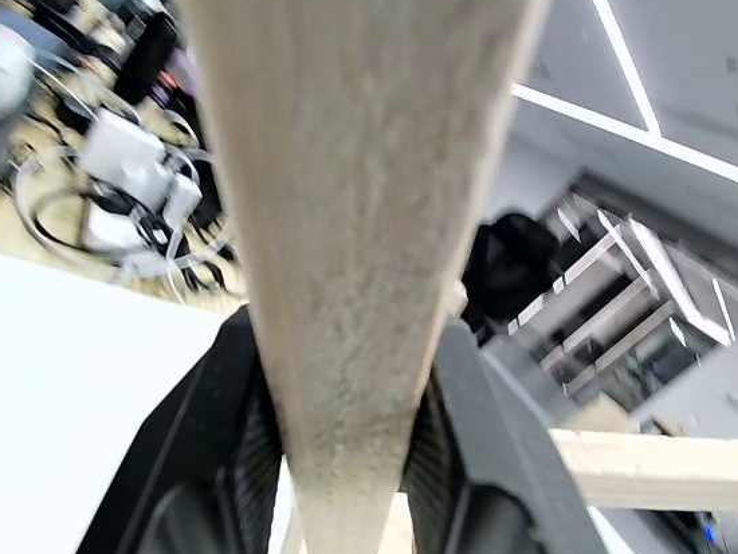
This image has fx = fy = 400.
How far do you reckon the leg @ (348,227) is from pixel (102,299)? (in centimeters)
42.7
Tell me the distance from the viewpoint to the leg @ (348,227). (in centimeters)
4.4
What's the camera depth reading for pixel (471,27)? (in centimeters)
3.4
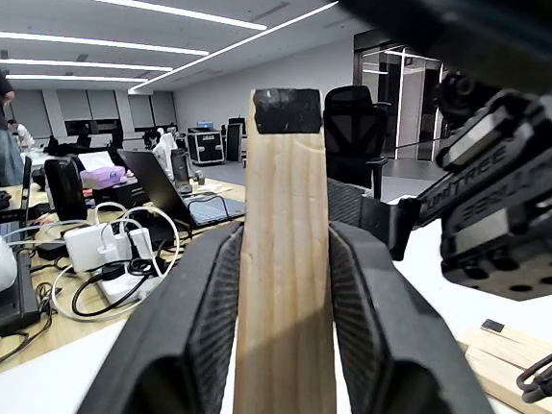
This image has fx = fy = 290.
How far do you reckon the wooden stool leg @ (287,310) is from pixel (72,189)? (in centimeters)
113.6
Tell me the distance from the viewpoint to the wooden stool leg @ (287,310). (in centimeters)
8.5
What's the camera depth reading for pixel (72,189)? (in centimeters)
99.7
